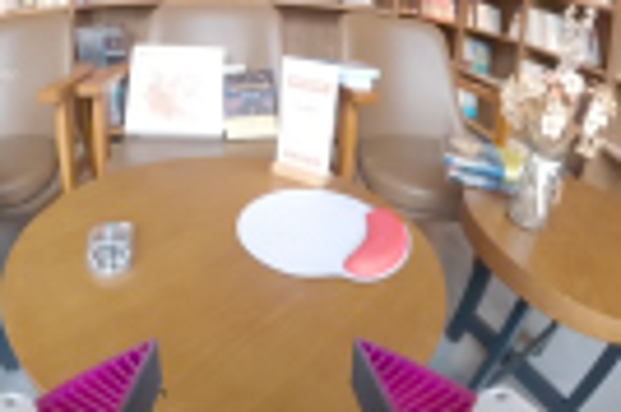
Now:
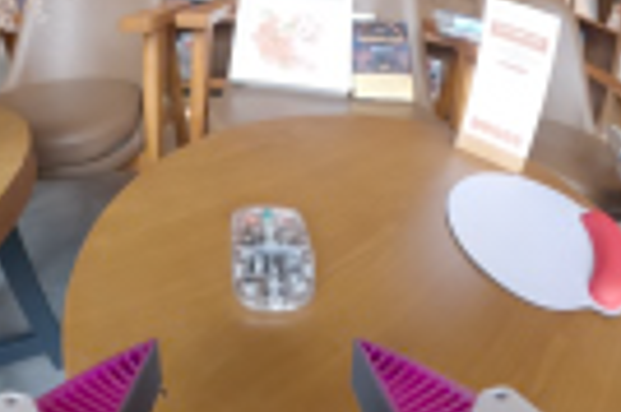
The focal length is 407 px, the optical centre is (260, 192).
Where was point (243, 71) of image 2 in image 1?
[136, 125]
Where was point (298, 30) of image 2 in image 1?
[180, 86]
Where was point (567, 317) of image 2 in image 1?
[314, 282]
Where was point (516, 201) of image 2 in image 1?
[304, 208]
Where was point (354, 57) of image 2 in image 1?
[225, 105]
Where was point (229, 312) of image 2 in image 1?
[83, 279]
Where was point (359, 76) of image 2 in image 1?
[230, 120]
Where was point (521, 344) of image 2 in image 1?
[262, 296]
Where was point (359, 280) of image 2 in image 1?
[160, 260]
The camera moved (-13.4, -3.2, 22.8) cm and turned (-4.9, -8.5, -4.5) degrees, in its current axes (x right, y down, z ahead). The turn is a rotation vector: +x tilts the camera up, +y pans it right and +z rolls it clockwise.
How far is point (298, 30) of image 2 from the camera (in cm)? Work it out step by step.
In image 1: (180, 86)
Lens distortion: too large to triangulate
Depth by eye ≈ 96.2 cm
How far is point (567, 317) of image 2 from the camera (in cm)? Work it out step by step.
In image 1: (314, 282)
Lens distortion: too large to triangulate
Depth by eye ≈ 26.3 cm
